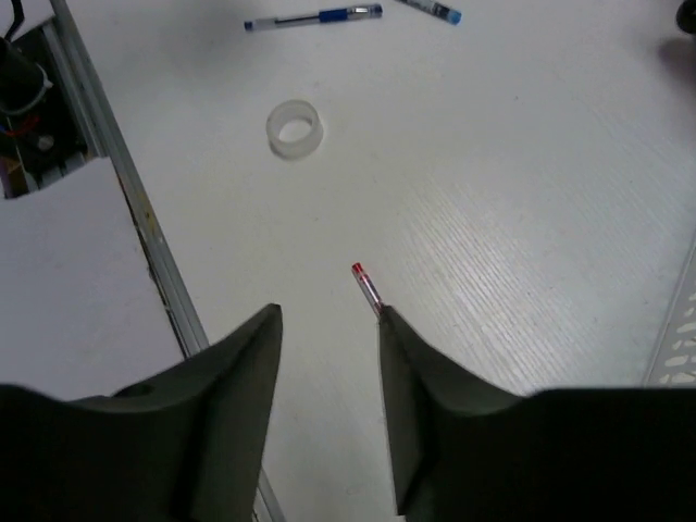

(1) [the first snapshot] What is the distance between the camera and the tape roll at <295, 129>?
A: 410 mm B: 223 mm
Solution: A
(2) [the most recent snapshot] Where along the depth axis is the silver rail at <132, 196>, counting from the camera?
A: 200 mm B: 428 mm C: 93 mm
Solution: B
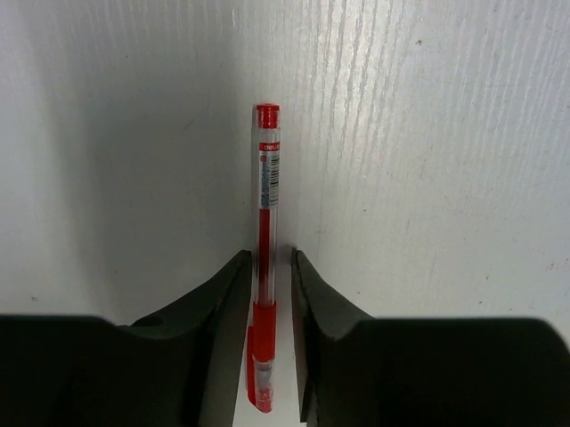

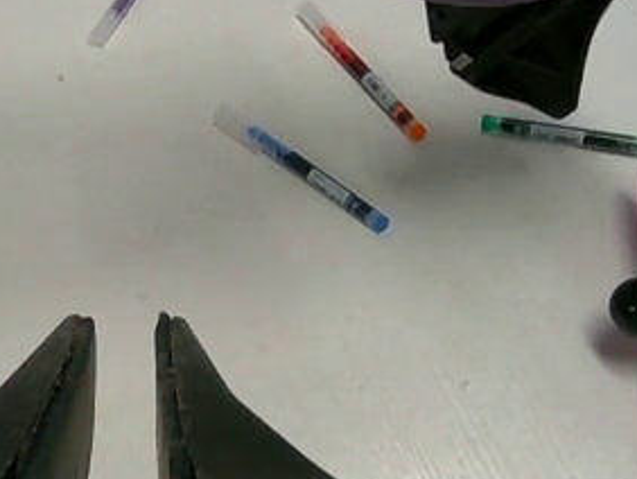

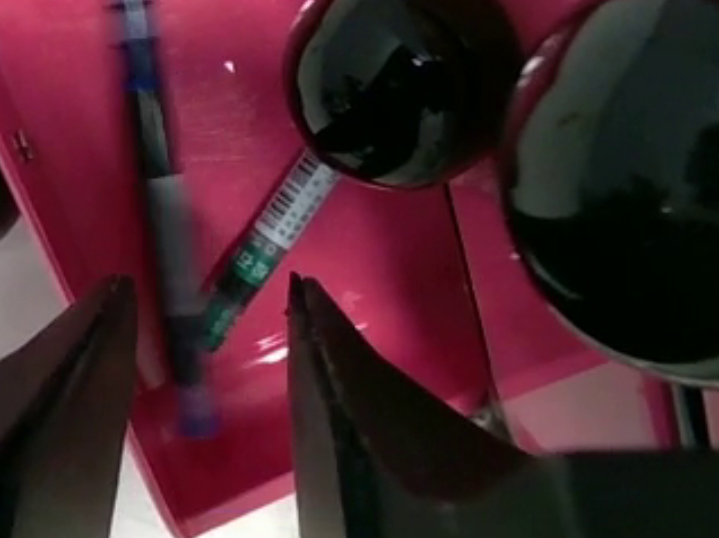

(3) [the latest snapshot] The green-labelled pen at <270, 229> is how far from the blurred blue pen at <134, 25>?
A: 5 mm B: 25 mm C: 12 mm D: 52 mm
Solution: D
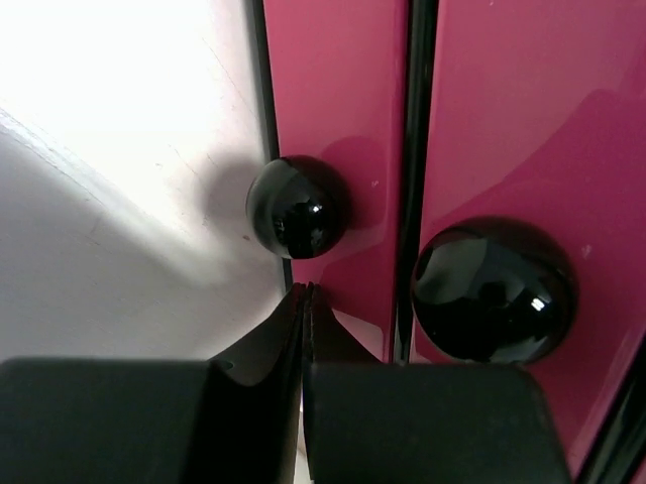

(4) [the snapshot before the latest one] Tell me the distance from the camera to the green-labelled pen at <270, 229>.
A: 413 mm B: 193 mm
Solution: B
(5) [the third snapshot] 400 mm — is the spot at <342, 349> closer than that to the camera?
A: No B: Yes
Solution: A
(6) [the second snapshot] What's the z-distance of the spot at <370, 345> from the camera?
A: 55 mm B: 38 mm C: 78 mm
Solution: B
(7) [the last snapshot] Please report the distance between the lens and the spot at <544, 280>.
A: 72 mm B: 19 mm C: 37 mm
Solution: A
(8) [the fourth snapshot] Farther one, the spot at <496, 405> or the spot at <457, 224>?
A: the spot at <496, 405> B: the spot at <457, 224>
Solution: A
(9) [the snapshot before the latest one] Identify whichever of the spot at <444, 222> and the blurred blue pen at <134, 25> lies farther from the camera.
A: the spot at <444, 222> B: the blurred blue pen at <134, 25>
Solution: A
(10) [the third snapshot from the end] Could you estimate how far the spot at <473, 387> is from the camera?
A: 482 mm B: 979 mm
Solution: A
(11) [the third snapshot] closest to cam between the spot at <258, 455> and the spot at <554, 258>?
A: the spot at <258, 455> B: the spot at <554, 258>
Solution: A
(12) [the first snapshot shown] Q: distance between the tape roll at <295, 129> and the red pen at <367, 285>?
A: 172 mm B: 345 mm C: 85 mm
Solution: A
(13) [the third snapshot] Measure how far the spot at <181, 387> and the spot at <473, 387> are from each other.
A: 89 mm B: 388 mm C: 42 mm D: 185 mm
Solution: B
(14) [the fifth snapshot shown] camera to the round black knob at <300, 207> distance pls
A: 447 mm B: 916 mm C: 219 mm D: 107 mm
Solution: D
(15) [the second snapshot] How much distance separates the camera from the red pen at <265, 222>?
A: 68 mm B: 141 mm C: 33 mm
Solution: B
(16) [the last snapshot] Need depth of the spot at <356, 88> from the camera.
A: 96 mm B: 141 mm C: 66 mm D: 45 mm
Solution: A
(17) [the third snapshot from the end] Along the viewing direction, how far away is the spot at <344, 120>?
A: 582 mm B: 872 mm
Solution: A
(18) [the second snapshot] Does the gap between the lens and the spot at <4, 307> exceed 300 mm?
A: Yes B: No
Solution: B
